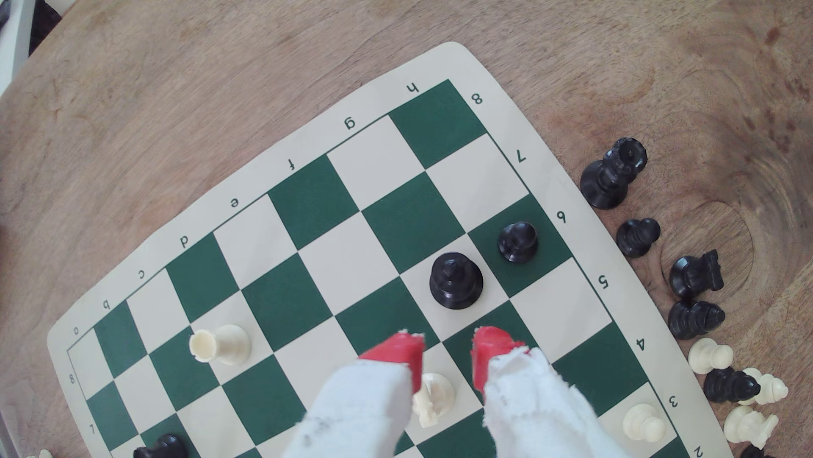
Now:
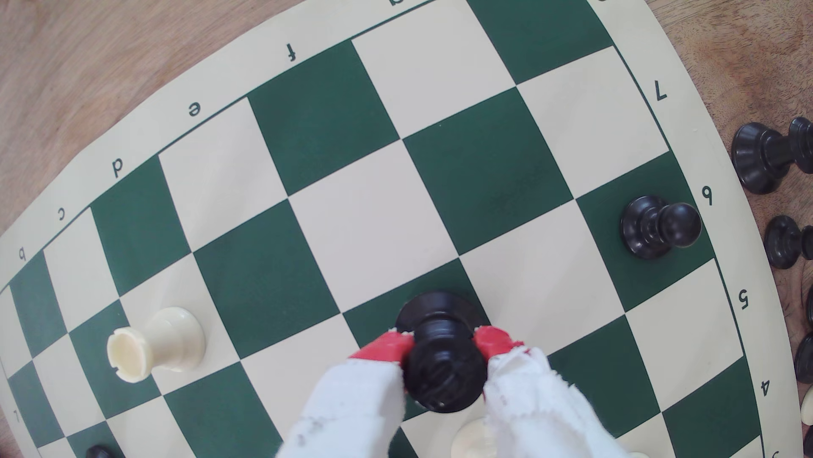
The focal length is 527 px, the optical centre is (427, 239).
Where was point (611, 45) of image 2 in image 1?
[485, 132]
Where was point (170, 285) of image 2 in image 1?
[226, 312]
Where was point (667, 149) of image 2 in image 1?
[528, 192]
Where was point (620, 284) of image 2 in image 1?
[503, 281]
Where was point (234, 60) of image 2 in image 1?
[256, 170]
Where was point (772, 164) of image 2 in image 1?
[607, 187]
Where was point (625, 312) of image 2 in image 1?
[509, 298]
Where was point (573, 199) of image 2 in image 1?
[465, 233]
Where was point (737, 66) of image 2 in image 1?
[585, 123]
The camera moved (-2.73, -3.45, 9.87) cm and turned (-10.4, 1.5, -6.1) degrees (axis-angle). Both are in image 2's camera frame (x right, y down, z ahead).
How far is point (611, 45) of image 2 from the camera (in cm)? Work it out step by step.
Same point in image 1: (485, 132)
Lens distortion: too large to triangulate
Depth by eye: about 14.5 cm
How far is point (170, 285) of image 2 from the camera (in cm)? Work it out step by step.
Same point in image 1: (226, 312)
Lens distortion: too large to triangulate
Depth by eye: about 15.1 cm
